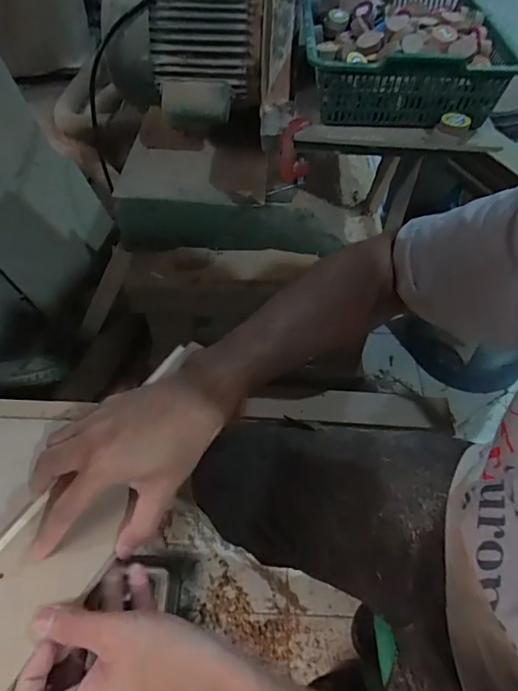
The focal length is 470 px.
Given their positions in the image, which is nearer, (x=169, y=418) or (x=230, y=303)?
(x=169, y=418)

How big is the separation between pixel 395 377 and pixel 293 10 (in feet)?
2.49

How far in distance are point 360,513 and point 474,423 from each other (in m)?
0.62

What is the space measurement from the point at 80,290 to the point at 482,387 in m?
0.94

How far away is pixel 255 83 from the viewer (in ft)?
2.23

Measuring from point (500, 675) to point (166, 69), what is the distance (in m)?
0.78

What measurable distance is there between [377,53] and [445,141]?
0.433 feet

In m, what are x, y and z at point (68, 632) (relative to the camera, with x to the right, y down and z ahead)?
(-0.116, 0.175, 0.295)

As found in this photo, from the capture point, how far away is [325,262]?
0.41 meters

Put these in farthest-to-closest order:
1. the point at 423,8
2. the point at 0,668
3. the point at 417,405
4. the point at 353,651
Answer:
the point at 417,405 → the point at 353,651 → the point at 423,8 → the point at 0,668

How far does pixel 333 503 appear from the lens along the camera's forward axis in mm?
517

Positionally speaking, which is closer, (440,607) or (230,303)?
(440,607)

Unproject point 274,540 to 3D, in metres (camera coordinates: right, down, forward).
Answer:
(0.018, 0.221, 0.547)

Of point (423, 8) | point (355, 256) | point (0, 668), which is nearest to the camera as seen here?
point (0, 668)

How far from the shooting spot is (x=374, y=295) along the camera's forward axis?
401 mm

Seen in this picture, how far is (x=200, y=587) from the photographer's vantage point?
815 millimetres

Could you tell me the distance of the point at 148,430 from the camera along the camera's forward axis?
12.55 inches

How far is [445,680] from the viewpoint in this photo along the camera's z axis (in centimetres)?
40.0

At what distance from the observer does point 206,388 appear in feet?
1.09

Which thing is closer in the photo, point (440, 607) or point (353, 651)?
point (440, 607)

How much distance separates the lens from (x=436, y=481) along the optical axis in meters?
0.50

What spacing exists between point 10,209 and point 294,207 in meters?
0.67

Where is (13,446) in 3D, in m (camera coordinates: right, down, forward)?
(-0.202, 0.083, 0.393)
